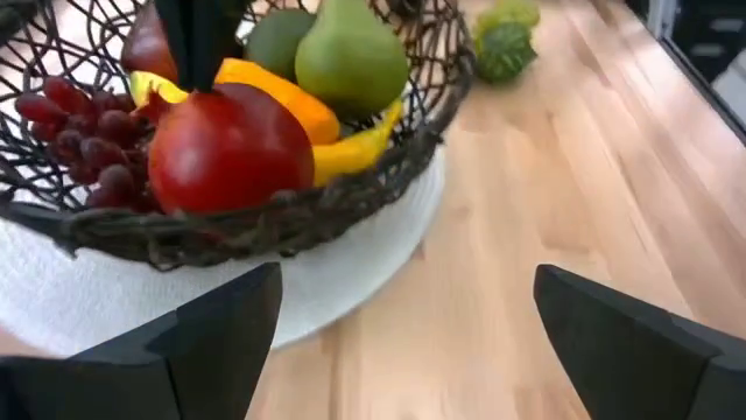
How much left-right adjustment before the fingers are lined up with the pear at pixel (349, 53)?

Left by 2.9 centimetres

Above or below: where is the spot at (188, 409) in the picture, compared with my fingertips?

Below

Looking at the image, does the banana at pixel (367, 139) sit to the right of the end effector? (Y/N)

N

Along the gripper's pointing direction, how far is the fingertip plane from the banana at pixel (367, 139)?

About 16.5 centimetres

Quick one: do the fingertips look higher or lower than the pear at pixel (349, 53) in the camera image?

Lower

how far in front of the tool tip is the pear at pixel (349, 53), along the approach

About 17.2 centimetres

